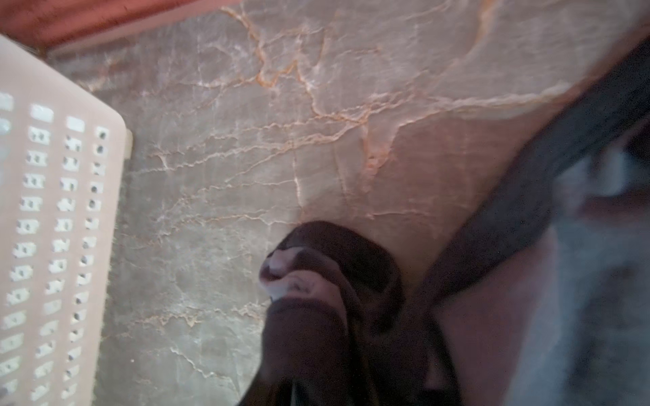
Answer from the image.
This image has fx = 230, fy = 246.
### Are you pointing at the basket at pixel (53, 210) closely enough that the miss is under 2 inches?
No.

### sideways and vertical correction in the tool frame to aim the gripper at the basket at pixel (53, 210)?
5.6 inches to the left; 1.1 inches up.

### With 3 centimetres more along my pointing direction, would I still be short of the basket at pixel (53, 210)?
Yes.

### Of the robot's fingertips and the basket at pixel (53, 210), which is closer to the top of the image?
The basket at pixel (53, 210).

